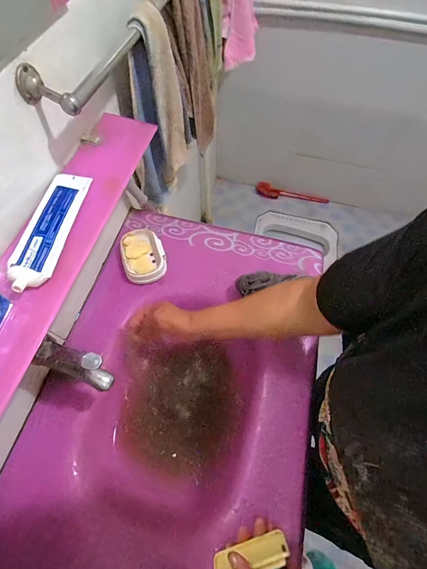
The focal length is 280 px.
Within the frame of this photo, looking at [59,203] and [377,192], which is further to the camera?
[377,192]

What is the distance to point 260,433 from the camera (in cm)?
54.0

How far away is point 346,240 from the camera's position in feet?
5.37

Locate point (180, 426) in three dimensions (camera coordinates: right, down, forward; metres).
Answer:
(-0.065, 0.278, 0.568)

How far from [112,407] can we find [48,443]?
0.11 metres

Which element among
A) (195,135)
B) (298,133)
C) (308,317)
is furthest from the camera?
(298,133)

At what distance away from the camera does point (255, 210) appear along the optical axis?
1.75 m

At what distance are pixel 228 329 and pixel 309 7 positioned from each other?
116.2 cm

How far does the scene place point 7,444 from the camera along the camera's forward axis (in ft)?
1.60

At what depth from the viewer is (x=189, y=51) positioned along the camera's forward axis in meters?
0.63

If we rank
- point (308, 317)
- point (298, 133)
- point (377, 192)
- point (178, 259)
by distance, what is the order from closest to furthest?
point (308, 317), point (178, 259), point (298, 133), point (377, 192)

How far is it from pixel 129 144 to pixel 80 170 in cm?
9.1

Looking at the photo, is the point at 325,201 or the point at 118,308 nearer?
the point at 118,308

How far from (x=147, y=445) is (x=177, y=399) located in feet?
0.31

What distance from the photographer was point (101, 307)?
24.01 inches

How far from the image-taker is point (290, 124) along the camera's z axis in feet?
4.44

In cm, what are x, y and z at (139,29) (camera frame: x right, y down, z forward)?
(-11.9, -41.0, 44.8)

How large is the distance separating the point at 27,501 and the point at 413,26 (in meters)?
1.68

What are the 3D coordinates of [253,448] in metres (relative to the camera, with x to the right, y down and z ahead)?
(0.074, 0.303, 0.532)

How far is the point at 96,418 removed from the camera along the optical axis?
550mm

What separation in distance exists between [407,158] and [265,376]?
4.514 feet

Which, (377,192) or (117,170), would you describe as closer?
(117,170)

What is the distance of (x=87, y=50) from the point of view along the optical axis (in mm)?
510
